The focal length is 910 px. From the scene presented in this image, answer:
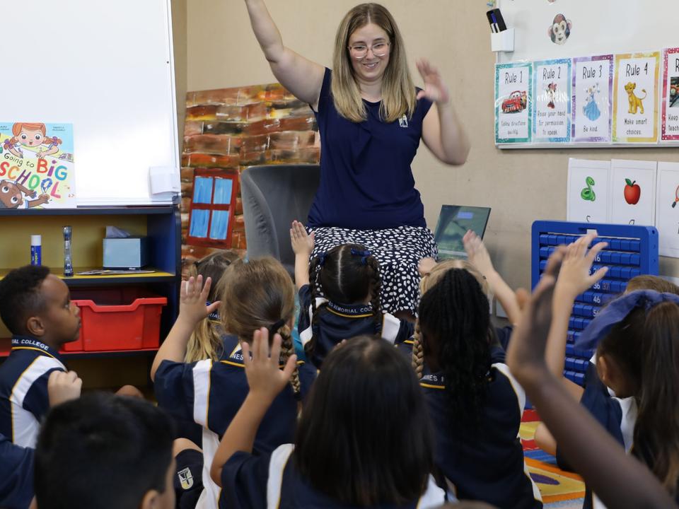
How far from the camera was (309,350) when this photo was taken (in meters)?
2.28

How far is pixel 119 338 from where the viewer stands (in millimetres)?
3351

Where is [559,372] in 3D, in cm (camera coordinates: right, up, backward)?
(38, -21, -159)

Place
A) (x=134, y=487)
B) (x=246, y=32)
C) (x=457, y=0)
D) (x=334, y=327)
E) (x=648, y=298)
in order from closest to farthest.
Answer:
(x=134, y=487), (x=648, y=298), (x=334, y=327), (x=457, y=0), (x=246, y=32)

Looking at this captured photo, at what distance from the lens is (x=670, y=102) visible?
305 centimetres

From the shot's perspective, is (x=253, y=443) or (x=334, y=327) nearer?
(x=253, y=443)

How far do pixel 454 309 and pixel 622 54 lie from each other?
1868mm

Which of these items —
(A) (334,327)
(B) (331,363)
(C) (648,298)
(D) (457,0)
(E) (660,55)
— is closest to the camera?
(B) (331,363)

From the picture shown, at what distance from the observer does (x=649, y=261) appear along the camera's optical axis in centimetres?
300

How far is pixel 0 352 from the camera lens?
3192 mm

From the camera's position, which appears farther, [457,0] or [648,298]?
[457,0]

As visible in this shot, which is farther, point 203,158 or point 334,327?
point 203,158

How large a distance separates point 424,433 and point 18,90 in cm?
268

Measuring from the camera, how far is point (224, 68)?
5.73m

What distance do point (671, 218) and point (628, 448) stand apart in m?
1.75

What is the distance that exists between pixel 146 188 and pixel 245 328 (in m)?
1.74

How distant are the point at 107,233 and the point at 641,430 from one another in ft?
8.50

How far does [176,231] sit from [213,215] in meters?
2.18

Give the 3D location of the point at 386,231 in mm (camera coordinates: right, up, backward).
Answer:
(132, 65, -2549)

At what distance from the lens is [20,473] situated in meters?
1.48

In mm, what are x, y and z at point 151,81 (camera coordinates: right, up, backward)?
(-741, 679, -3550)

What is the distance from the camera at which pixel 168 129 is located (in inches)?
139

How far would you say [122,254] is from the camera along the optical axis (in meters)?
3.49
